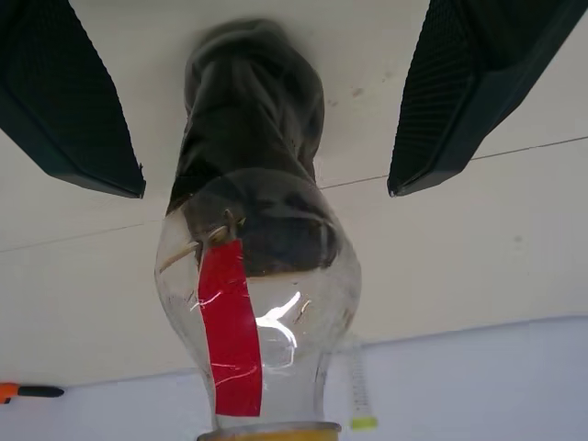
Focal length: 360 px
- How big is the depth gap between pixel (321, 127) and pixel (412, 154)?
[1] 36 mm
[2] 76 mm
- 2
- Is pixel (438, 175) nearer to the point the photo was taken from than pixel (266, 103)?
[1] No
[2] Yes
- 2
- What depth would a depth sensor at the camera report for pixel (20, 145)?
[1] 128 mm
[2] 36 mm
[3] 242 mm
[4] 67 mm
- 4
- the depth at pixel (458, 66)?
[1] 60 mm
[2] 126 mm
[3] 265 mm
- 1
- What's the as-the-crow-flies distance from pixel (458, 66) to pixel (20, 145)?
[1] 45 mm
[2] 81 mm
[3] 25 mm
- 2
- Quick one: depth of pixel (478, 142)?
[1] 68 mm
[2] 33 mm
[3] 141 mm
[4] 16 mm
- 1
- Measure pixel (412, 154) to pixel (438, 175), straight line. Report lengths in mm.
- 8 mm
